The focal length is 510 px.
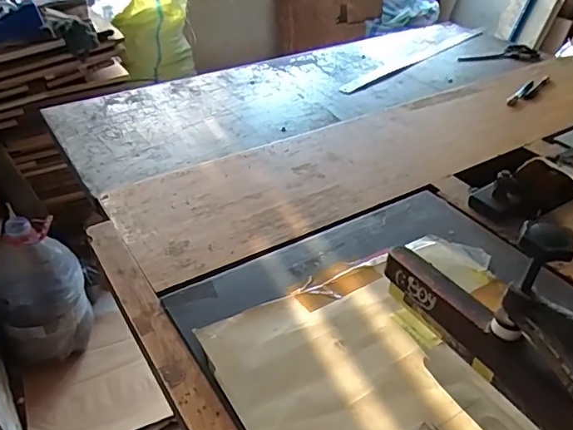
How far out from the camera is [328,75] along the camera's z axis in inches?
42.07

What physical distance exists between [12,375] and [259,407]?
1280 mm

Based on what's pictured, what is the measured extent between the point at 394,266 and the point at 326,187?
25.3 cm

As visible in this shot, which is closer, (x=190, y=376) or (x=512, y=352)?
(x=512, y=352)

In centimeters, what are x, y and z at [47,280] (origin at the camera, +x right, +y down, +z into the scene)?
(-62.9, 17.3, 132.6)

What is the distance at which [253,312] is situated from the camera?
1.681 feet

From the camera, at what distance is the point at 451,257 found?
0.592 meters

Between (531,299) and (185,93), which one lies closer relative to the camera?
(531,299)

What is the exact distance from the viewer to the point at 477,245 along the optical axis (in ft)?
2.002

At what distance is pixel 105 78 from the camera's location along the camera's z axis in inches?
64.50

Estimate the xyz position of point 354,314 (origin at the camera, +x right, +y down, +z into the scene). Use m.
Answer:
(0.069, 0.101, 0.513)

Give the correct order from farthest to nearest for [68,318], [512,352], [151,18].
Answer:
[151,18]
[68,318]
[512,352]

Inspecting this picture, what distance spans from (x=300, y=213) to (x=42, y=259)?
919mm

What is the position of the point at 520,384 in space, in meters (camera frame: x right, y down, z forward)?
(0.186, 0.135, 0.405)

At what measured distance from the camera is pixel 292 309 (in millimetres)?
516

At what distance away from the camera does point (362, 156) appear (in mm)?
774

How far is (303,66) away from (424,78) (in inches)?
10.09

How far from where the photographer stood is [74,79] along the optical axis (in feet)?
5.106

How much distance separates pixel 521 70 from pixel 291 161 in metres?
0.622

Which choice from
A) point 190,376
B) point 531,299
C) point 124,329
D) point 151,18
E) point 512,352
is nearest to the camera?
point 531,299

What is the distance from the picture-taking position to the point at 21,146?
151.3 cm

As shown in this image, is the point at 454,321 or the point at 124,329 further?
the point at 124,329

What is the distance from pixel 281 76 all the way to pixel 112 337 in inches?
38.03
